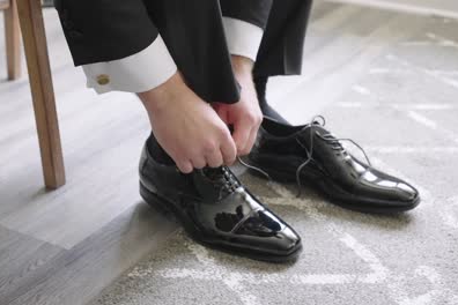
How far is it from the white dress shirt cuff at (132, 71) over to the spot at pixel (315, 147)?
roughly 39 cm
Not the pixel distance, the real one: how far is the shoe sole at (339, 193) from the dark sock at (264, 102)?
roughly 22 cm
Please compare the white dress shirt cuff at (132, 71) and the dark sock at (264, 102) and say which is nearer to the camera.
the white dress shirt cuff
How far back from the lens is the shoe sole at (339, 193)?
roughly 143 cm
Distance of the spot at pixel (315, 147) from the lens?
roughly 144 cm
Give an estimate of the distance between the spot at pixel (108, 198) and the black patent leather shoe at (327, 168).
roughly 34 cm
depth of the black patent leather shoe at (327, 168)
roughly 143 cm
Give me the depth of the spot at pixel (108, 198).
roughly 144 cm
